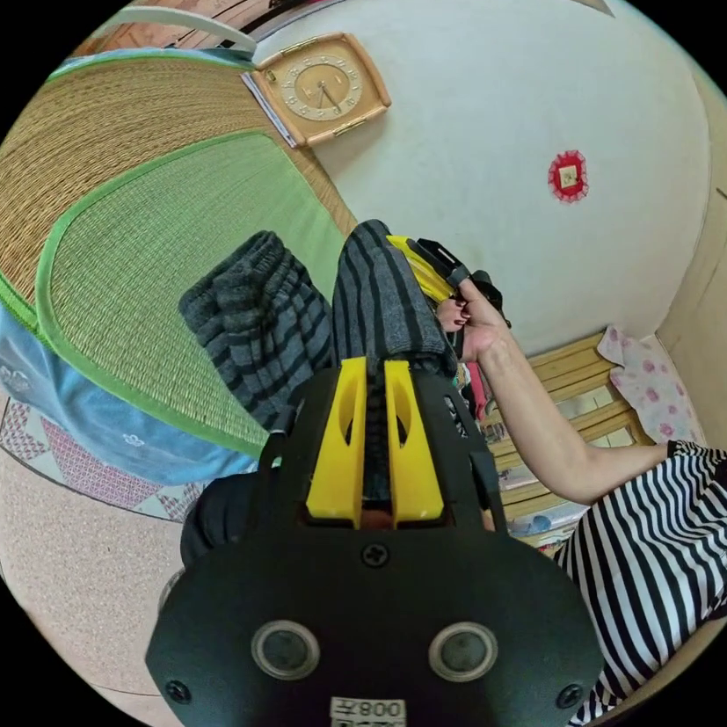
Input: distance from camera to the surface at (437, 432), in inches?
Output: Its depth is about 3.2 in.
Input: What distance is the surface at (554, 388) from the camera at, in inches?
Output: 63.8 in or so.
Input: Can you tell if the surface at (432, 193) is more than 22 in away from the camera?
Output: yes
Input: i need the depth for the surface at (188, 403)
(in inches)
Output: It's roughly 8.0 in from the lens.
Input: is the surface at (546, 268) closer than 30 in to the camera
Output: no
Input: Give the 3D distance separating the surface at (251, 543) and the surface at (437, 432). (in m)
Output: About 0.067 m, straight-line.
